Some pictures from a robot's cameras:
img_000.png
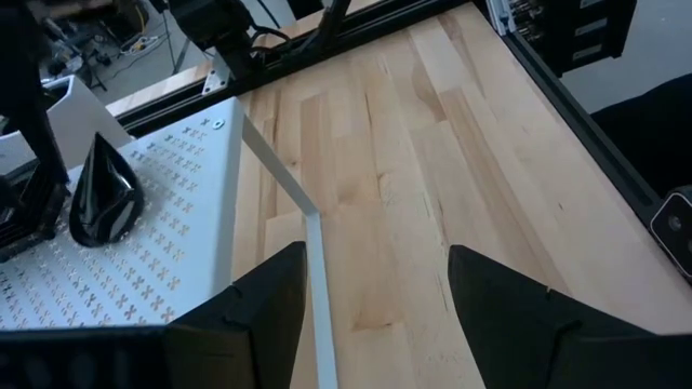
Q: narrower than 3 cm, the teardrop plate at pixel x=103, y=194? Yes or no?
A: no
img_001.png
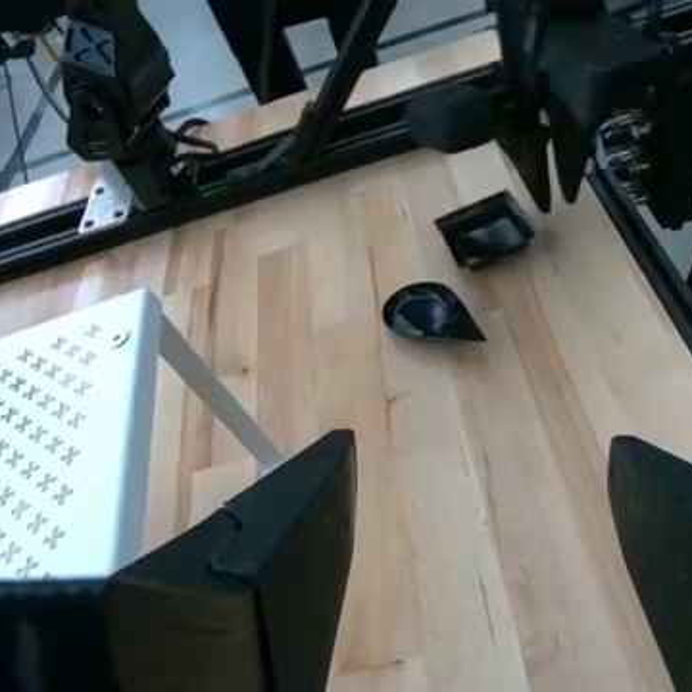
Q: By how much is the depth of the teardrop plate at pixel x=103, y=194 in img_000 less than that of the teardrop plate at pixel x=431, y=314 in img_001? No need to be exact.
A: 21 cm
